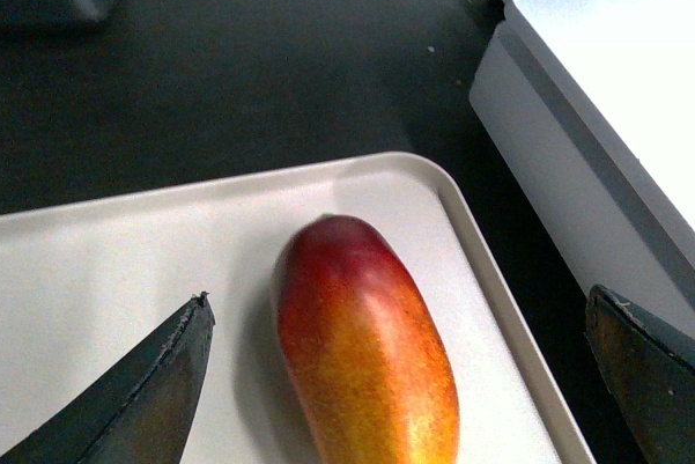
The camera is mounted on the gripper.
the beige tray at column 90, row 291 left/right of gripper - left
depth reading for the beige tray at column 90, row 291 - 0.22 m
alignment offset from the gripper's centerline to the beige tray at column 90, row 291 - 0.13 m left and 0.08 m down
